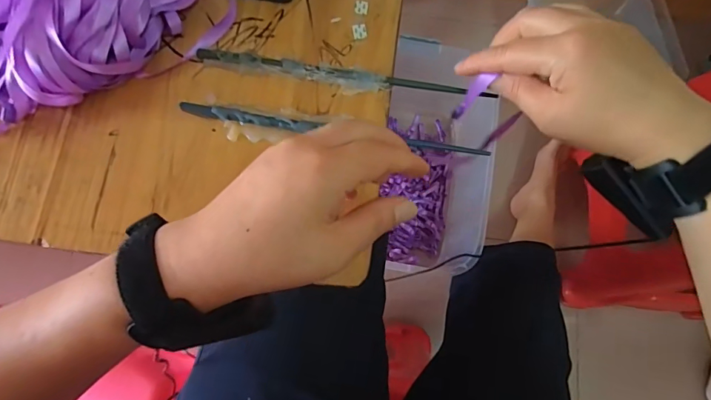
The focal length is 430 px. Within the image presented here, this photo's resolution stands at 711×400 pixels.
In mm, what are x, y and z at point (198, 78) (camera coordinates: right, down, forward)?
(-125, -96, 343)

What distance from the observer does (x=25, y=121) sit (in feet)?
1.084

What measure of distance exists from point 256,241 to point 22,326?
0.128 m

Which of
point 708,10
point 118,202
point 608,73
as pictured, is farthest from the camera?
point 708,10

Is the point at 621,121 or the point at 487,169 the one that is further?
the point at 487,169

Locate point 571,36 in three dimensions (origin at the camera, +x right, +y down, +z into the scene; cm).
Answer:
(12.9, -9.8, 25.9)

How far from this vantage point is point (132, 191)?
0.320 m

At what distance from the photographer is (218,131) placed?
335 mm

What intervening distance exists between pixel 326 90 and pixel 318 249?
161 mm

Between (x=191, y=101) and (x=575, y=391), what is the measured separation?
40.91 inches

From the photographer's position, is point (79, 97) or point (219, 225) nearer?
point (219, 225)

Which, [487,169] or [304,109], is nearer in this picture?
[304,109]

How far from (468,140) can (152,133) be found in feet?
2.834

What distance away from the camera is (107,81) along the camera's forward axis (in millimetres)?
335

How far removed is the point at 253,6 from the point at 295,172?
0.681 feet

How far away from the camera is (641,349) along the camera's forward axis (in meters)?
0.867

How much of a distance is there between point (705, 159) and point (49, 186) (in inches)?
16.93

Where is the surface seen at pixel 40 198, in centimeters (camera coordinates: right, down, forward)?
(-23.3, -0.1, 32.0)

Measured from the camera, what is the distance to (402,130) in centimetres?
110.4

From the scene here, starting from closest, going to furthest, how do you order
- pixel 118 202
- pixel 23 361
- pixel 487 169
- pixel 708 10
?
1. pixel 23 361
2. pixel 118 202
3. pixel 487 169
4. pixel 708 10

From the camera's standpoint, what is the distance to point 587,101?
0.262 m

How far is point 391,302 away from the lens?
40.98 inches

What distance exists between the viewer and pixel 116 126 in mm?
335
